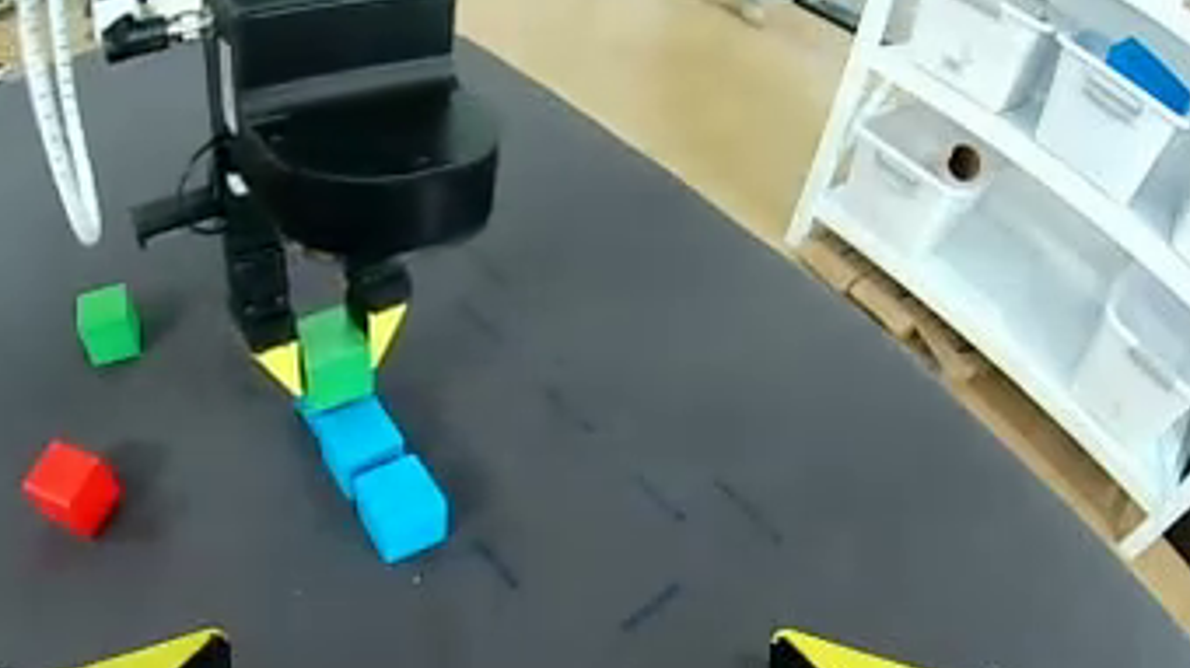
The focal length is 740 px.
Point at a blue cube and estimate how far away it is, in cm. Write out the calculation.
Position in the image: (400, 498)
Edge pixels: (382, 467), (424, 552)
Span in the image = √((424 - 382)² + (552 - 467)²) = 95 px
Real span ≈ 4.0 cm
Distance from the camera = focal length · real span / span in the image = 740 · 4.0 / 95 = 31.2 cm
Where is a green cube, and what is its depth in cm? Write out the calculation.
Position in the image: (337, 354)
Edge pixels: (333, 309), (339, 407)
Span in the image = √((339 - 333)² + (407 - 309)²) = 98 px
Real span ≈ 4.4 cm
Distance from the camera = focal length · real span / span in the image = 740 · 4.4 / 98 = 33.2 cm
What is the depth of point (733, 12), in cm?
278.0
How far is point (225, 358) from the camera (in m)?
0.382
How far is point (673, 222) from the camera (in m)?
0.498
